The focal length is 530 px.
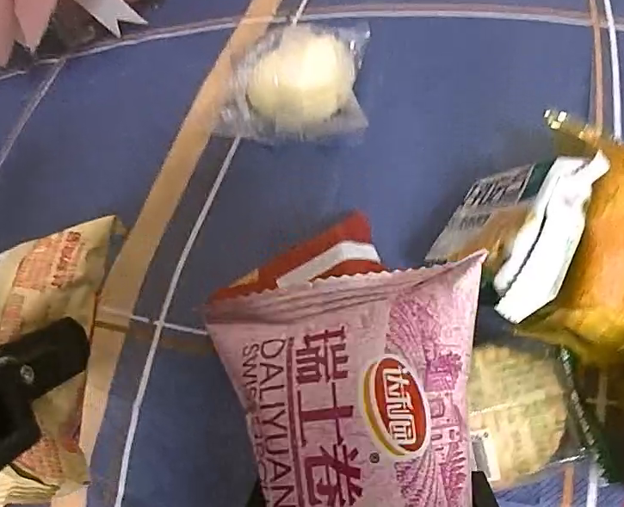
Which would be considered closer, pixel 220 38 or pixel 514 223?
pixel 514 223

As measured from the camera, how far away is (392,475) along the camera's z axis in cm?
8.6

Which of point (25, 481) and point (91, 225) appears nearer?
point (25, 481)

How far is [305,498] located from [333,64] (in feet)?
0.707

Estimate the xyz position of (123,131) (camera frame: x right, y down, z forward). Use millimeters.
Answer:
(-127, -86, 338)

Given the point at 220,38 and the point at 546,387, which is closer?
the point at 546,387

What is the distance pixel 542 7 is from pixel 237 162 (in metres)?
0.207

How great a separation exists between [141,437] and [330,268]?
0.117 m

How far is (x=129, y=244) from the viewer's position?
28.3 centimetres

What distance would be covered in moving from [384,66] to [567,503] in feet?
0.790

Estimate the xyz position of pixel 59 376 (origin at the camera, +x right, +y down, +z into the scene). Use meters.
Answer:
(-0.078, 0.035, 0.147)

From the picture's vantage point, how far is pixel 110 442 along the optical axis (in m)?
0.229

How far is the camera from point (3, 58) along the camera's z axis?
33.0 centimetres

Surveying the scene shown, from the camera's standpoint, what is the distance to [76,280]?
0.520 feet

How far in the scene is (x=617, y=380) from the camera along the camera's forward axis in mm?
168

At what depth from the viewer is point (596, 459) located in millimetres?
160

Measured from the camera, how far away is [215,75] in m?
0.333
